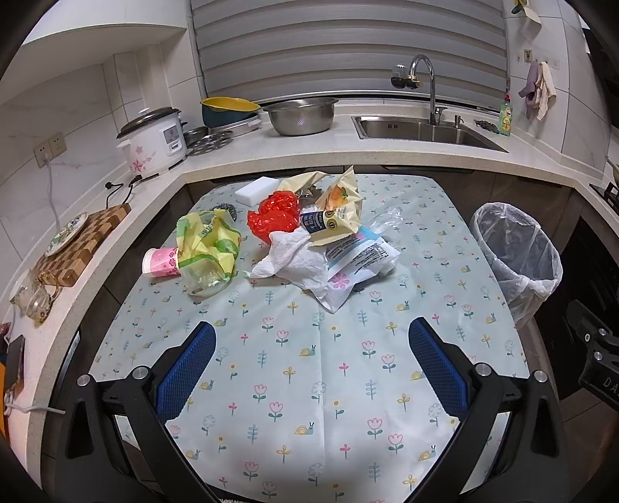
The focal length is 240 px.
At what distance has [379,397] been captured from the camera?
21.4 cm

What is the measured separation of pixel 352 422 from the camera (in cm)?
19.8

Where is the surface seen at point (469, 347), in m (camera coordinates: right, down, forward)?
(0.199, 0.120, 0.231)

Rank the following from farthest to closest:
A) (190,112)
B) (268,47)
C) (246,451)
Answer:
(190,112)
(268,47)
(246,451)

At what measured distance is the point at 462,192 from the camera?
626 millimetres

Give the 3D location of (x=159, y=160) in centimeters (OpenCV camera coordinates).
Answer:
(-51.6, -31.0, 65.7)

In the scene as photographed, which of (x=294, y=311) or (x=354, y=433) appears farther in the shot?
(x=294, y=311)

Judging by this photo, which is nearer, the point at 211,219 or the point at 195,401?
the point at 195,401

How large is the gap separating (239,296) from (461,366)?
32.8 centimetres

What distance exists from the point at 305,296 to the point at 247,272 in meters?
0.097

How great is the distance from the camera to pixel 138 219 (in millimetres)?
477

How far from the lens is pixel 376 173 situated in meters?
0.615

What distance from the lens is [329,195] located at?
34.0 centimetres

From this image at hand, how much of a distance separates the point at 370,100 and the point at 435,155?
24.27 inches

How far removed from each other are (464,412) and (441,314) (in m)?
0.258

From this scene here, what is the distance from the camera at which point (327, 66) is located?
878 mm

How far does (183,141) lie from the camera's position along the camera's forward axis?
2.416ft
